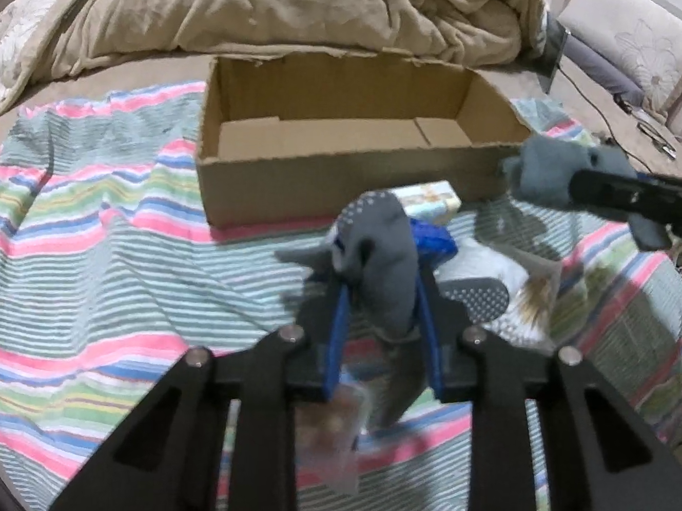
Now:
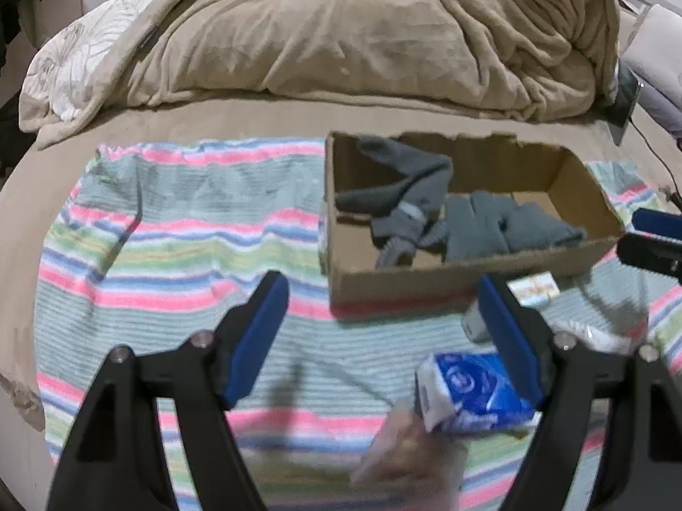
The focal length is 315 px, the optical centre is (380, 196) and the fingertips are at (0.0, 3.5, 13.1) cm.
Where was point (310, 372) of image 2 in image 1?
[180, 295]
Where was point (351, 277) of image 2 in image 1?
[206, 170]
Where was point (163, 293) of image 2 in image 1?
[64, 235]
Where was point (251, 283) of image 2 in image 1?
[135, 211]
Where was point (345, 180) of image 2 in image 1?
[236, 108]
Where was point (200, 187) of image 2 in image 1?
[105, 135]
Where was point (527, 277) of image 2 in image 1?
[419, 184]
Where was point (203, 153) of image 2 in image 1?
[109, 103]
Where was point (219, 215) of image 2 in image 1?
[120, 159]
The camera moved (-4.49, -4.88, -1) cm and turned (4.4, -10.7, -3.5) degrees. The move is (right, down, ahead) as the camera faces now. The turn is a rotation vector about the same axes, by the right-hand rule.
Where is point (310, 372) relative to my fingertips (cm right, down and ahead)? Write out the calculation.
Match in image 1: (180, 295)
Lens distortion: too large to triangulate
Depth by eye: about 17.5 cm
Right of the camera: about -4.5 cm
Down from the camera: about 11.2 cm
From the fingertips = (right, down, depth) - fingertips = (-4.5, 11.2, 17.5) - (0.0, 3.5, 13.1) = (-4.5, 7.7, 4.4) cm
Would closing now pinch that exact spot? no
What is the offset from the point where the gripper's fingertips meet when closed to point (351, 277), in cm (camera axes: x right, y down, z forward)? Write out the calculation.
Match in image 1: (206, 170)
Lens distortion: large, but it has little effect on this depth
With the camera's turn undone = (206, 170) rotated by (-4.4, 10.7, 3.5) degrees = (278, 187)
Parallax in y = 187 - 277 = -90 px
Pixels from centre = 187 - 196 = -9 px
Depth = (focal length * move down - pixels from centre * move ahead) / parallax = (315 * (-4.88) - (-9) * (-1)) / (-90) = (-1537.2 - 9) / (-90) = -1546.2 / (-90) = 17.2 cm
Right of the camera = (x - centre x) * depth / focal length = (351 - 380) * 17.2 / 315 = -1.6 cm
Down from the camera = (y - centre y) * depth / focal length = (277 - 196) * 17.2 / 315 = 4.4 cm
From the fingertips = (right, down, depth) - fingertips = (-1.6, 4.4, 17.2) - (0.0, 3.5, 13.1) = (-1.6, 0.9, 4.1) cm
Would closing now pinch that exact spot? no
